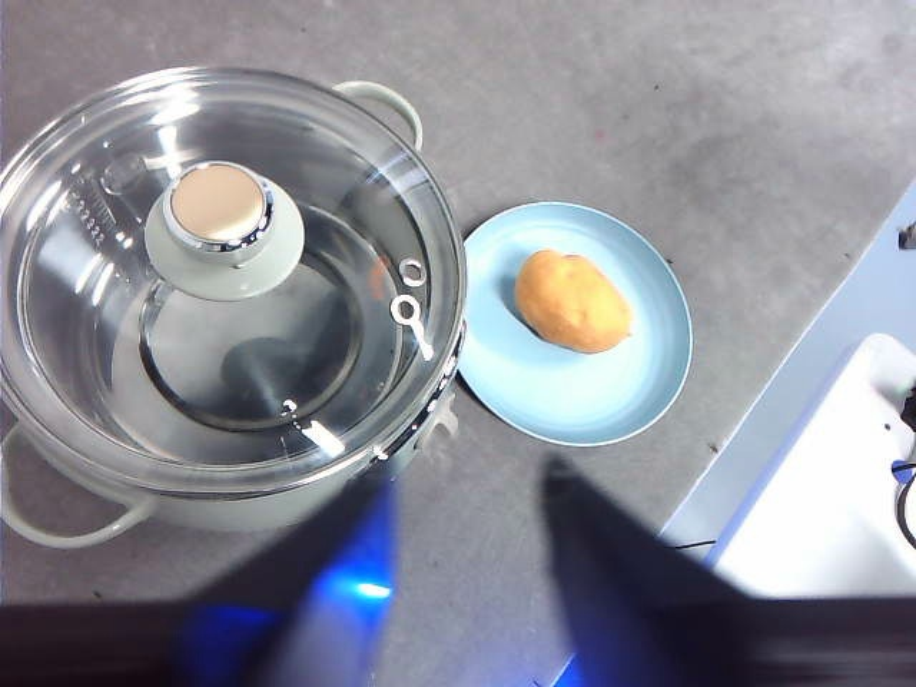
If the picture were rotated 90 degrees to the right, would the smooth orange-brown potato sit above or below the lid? below
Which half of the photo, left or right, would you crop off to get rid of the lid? left
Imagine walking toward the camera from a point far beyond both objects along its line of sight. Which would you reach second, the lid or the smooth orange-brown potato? the lid
